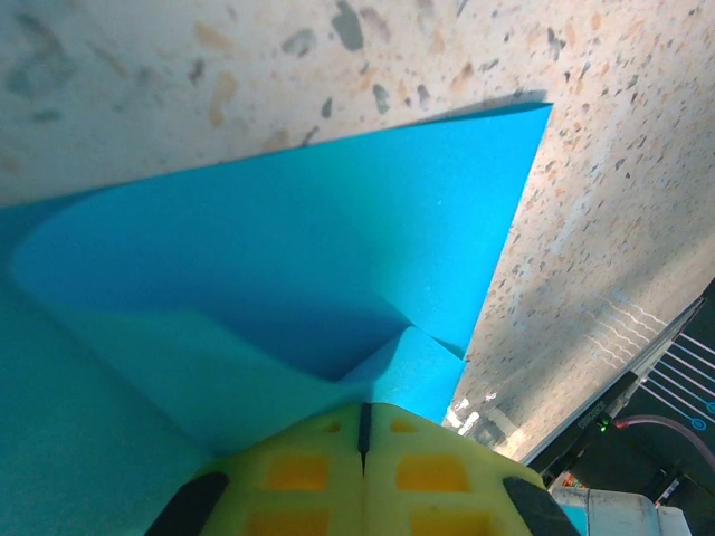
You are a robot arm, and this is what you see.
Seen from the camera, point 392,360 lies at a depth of 8.7 centimeters.
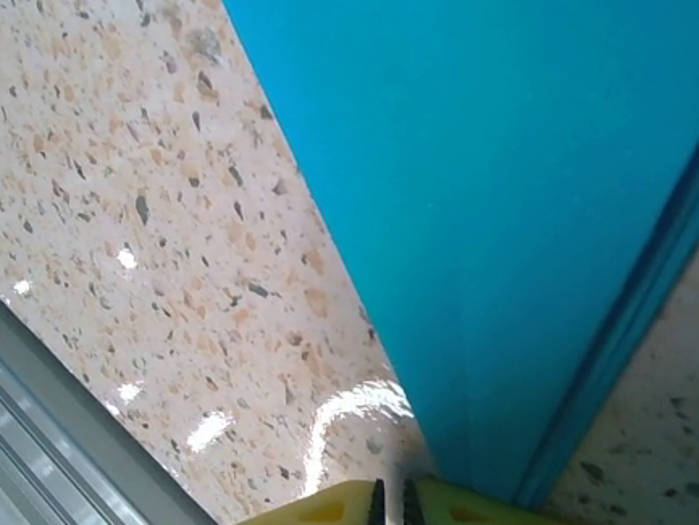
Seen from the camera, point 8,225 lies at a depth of 15.1 centimeters.
